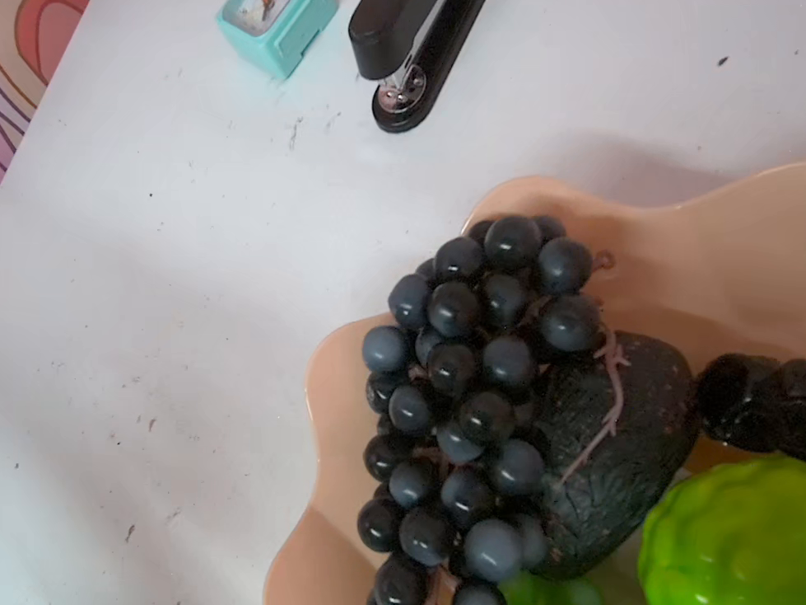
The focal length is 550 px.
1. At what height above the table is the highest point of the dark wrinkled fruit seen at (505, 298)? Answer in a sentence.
The top of the dark wrinkled fruit seen at (505, 298) is 9 centimetres above the table.
